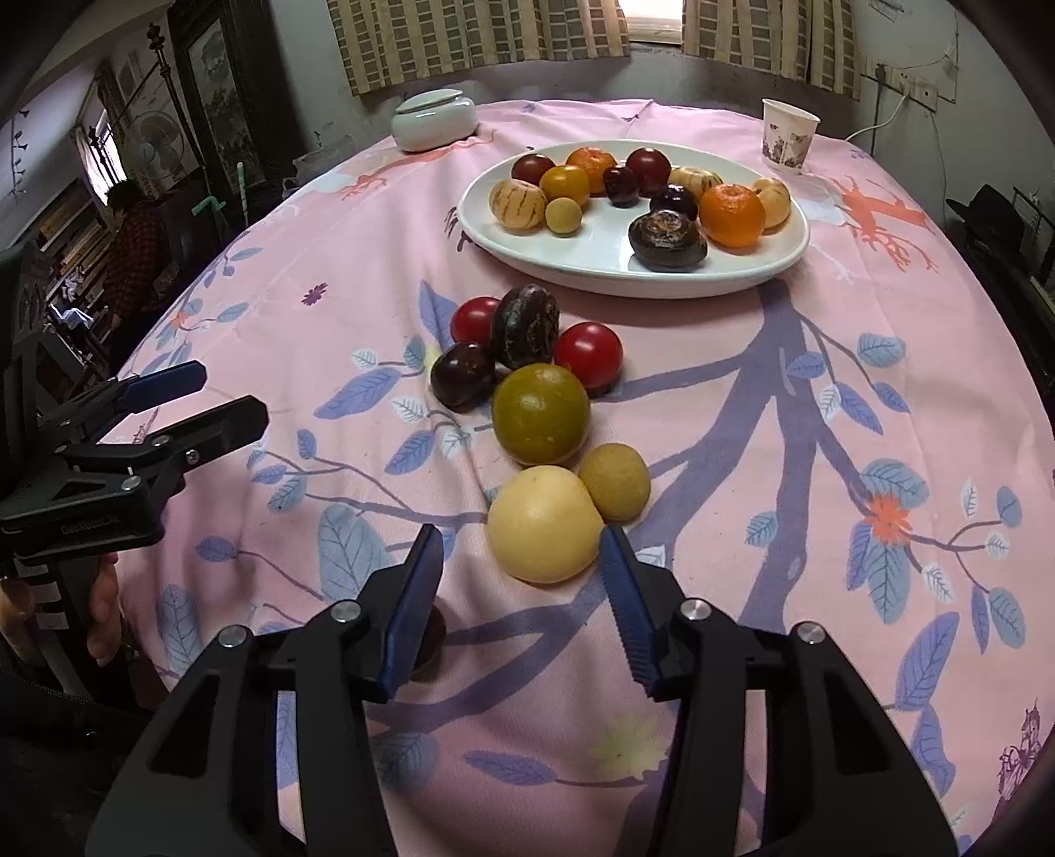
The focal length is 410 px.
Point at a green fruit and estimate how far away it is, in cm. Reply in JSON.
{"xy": [540, 406], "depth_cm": 14.4}
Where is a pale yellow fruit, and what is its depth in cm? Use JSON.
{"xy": [544, 522], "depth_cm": 11.9}
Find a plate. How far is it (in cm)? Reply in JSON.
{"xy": [595, 257], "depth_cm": 23.7}
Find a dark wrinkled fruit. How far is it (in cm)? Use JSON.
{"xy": [525, 325], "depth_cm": 17.1}
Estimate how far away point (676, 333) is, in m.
0.196
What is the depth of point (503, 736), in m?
0.102
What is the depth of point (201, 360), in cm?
26.6
